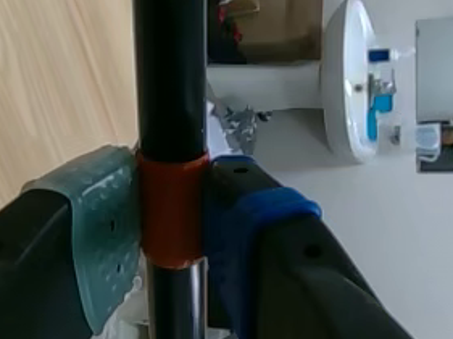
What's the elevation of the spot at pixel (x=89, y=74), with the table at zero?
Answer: 0.0 cm
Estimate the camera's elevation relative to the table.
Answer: 23.7 cm
